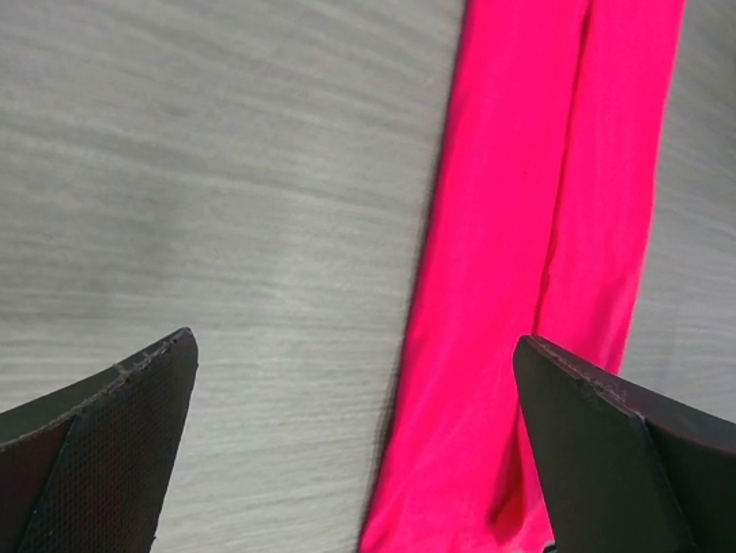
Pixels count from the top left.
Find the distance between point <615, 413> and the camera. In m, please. 0.090 m
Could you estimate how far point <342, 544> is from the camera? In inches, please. 11.4 in
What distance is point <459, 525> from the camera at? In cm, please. 33.8 cm
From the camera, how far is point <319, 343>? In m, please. 0.264 m
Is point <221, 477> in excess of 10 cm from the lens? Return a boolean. True
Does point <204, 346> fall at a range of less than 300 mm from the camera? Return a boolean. True
